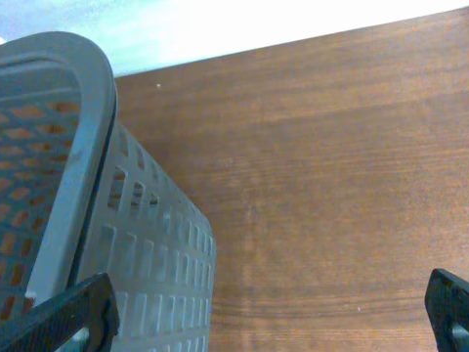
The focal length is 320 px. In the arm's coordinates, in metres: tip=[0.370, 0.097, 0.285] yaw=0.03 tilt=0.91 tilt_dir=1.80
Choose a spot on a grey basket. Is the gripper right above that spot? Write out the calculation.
Grey basket: at (74, 209)
Where the gripper would land: (334, 312)
Offset right in the picture ≈ -0.094 m
Offset up in the picture ≈ 0.036 m
Picture right, in the arm's axes = (cos(yaw), sin(yaw)) = (cos(0.03), sin(0.03)) = (1.000, 0.030)
Picture up, in the arm's axes = (-sin(yaw), cos(yaw)) = (-0.030, 1.000)
Move = offset right × picture right + offset up × picture up = -0.094 × (1.000, 0.030) + 0.036 × (-0.030, 1.000) = (-0.095, 0.033) m
Target = tip + move = (0.370, 0.097) + (-0.095, 0.033) = (0.275, 0.130) m
Length of the move = √((-0.095)² + 0.033²) = 0.101 m
Lined up (within 0.02 m)? 0.101 ≥ 0.02, so no
